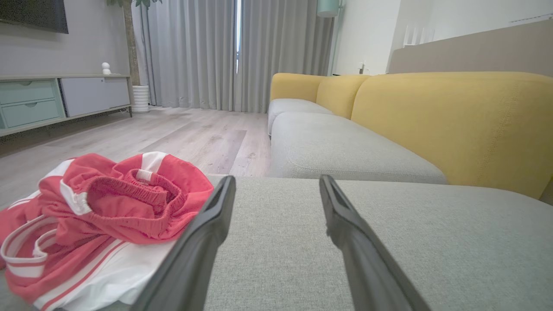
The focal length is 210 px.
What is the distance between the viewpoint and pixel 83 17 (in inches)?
82.78

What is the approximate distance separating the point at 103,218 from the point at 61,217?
0.057m

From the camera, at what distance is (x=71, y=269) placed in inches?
7.24

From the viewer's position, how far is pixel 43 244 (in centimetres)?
19.3

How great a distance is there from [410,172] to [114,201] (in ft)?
2.462

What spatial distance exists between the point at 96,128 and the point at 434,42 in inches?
114.86

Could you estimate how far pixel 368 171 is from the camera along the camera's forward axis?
65.7 centimetres

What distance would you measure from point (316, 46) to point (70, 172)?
12.455ft

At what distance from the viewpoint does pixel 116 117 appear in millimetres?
2512

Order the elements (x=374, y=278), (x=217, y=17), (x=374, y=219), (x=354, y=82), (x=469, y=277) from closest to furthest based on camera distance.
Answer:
(x=374, y=278)
(x=469, y=277)
(x=374, y=219)
(x=354, y=82)
(x=217, y=17)

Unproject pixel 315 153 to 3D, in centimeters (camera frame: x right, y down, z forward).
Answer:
(13.1, -3.6, 71.0)

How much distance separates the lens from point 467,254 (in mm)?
267

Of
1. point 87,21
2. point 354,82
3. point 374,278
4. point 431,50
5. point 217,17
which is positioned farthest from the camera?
point 217,17

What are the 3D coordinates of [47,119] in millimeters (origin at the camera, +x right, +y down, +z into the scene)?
(-1759, -349, 1535)

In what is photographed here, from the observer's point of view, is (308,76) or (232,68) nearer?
(308,76)

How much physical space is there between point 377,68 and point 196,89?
2.793 m

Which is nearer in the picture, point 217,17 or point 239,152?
point 239,152

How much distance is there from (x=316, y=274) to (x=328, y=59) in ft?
12.512

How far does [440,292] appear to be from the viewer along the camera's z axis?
0.217 m

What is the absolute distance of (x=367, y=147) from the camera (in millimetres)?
776

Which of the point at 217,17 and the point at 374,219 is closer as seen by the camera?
the point at 374,219

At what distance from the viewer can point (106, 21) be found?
2417mm

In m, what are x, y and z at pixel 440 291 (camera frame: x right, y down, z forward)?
(0.175, 0.136, 0.217)
